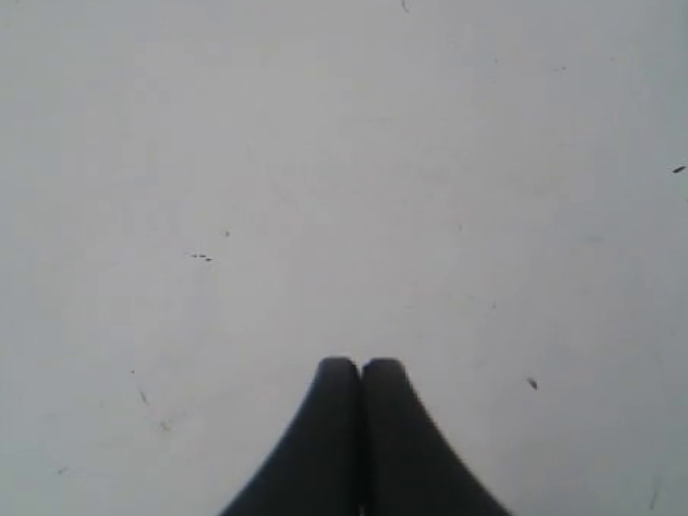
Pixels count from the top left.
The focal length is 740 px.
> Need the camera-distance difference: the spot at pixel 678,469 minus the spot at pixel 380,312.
Around -2.2 inches.
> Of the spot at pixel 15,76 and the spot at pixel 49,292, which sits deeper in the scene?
The spot at pixel 15,76.
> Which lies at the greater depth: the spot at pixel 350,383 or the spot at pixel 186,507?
The spot at pixel 186,507.
